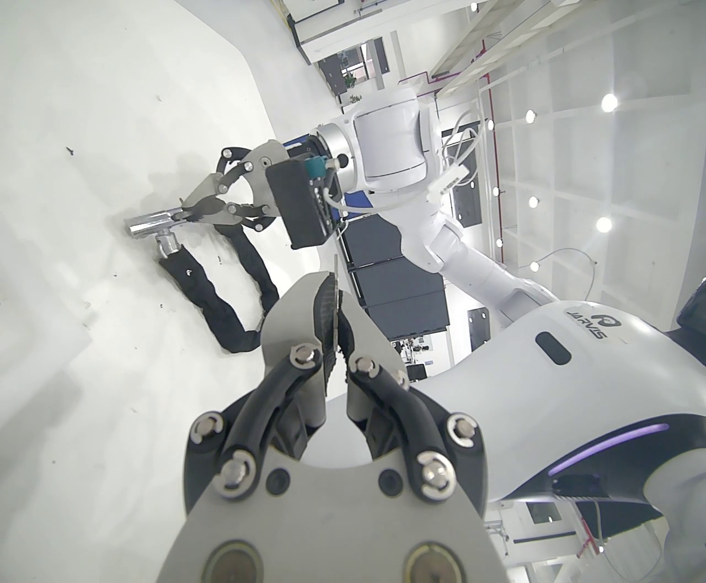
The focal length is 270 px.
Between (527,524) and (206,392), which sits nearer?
(206,392)

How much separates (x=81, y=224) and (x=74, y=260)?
31 mm

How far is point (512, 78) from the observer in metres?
4.323

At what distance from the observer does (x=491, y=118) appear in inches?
208.69

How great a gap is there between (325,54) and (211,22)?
3983mm

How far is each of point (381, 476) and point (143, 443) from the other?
0.222 meters

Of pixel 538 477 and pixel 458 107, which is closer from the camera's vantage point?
pixel 538 477

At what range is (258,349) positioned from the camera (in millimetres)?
385

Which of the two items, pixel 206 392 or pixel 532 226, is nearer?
pixel 206 392

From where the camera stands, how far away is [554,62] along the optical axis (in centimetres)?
336.4

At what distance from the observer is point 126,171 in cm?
24.1

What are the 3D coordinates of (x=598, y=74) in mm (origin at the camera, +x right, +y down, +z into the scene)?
(3157, -2682, 2793)

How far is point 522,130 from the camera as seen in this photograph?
451.0 centimetres

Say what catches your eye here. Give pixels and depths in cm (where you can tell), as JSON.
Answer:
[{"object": "thin metal key", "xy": [335, 275]}, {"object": "cylinder", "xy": [148, 224], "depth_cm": 24.0}]

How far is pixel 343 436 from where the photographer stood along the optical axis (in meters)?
0.452

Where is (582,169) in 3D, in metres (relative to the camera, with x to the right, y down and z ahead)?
(3.501, -1.806, 3.523)

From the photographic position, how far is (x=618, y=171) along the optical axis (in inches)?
117.27

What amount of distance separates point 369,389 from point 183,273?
25.7 centimetres
